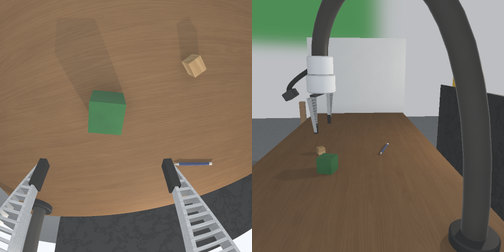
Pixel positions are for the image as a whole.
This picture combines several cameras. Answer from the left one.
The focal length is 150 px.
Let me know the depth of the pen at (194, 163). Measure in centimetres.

~34.4cm

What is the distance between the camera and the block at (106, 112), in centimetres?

~19.9cm

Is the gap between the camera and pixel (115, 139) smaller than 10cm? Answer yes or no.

no

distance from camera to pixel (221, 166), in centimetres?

~38.2cm

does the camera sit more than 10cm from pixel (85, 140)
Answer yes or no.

yes

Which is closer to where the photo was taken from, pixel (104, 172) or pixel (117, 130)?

pixel (117, 130)

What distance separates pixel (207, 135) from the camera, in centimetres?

~30.7cm

